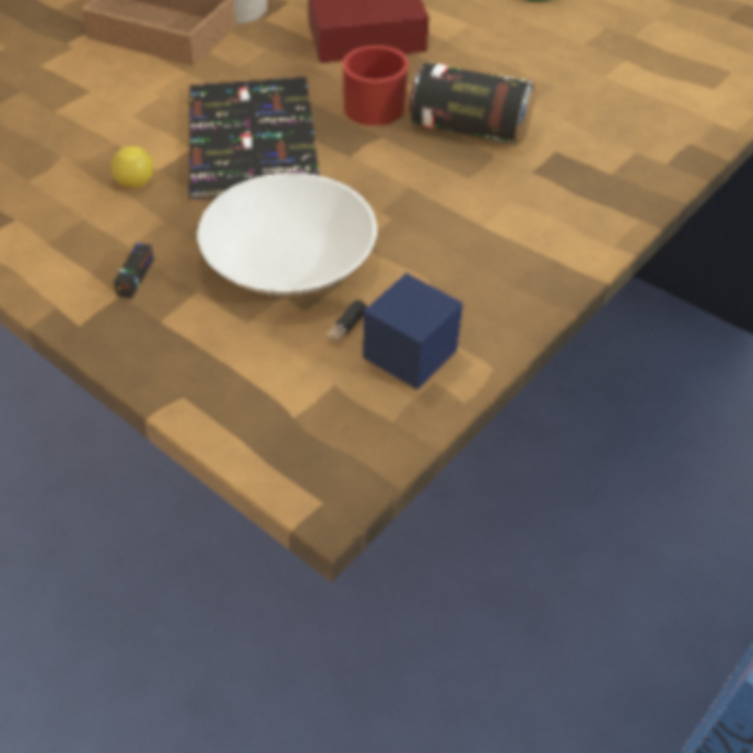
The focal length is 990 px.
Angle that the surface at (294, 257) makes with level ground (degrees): 0
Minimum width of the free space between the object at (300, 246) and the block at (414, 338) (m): 0.052
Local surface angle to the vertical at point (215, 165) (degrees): 90
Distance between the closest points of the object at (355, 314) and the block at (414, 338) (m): 0.024
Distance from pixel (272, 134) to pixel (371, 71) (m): 0.143
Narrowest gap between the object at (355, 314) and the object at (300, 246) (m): 0.022
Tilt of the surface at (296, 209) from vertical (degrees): 57
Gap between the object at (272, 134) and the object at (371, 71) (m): 0.037
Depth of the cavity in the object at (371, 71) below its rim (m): 0.053
